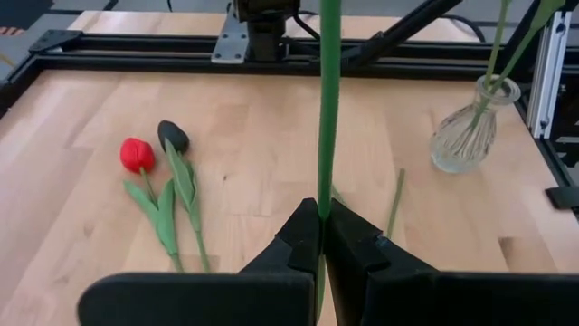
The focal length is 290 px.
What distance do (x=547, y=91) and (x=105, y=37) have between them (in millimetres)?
667

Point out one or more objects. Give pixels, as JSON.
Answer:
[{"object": "thin green stem", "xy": [327, 108]}]

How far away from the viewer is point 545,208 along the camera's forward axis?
1.047ft

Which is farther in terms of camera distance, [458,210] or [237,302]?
[458,210]

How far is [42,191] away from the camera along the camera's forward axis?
339 millimetres

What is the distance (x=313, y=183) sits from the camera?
0.342 metres

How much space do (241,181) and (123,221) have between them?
13.3 cm

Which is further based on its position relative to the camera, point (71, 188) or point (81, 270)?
point (71, 188)

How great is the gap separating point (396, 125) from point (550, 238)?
203 mm

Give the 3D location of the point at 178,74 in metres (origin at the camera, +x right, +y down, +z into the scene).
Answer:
(-0.179, -0.144, 0.460)

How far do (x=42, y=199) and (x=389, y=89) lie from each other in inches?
18.46

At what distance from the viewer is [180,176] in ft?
1.056

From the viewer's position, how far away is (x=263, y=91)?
434mm

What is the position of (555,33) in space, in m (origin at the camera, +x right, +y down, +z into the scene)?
(0.328, -0.164, 0.361)

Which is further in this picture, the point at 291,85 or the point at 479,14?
the point at 479,14

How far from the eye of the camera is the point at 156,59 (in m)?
0.455

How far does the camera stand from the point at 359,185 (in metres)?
0.339

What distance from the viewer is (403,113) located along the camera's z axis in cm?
40.4
